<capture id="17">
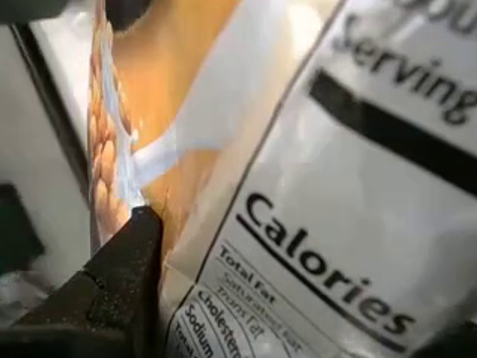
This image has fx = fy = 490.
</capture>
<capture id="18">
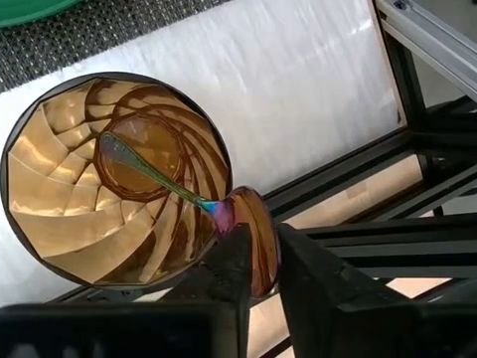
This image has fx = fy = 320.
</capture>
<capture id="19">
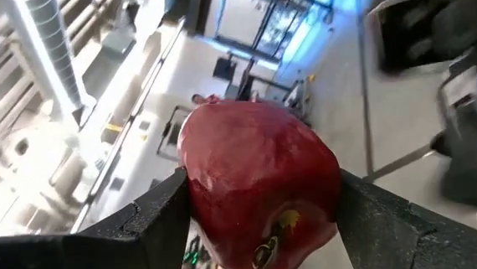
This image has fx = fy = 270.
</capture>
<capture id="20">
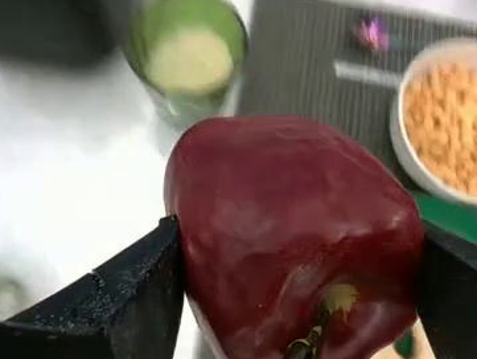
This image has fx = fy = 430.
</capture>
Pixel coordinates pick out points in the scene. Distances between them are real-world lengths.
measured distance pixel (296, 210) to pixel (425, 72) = 0.36 m
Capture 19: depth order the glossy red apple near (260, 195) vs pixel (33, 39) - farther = pixel (33, 39)
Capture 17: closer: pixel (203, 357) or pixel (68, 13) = pixel (203, 357)
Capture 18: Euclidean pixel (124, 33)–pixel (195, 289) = 0.21 m
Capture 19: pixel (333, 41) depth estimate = 3.50 m
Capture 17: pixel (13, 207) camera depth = 2.60 m
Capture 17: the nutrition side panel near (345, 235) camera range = 0.06 m
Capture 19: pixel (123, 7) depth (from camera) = 3.63 m
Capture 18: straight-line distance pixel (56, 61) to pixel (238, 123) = 0.14 m
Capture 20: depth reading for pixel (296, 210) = 0.09 m
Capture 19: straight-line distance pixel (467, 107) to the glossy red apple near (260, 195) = 0.45 m
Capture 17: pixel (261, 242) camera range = 0.07 m
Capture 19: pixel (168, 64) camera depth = 4.18 m
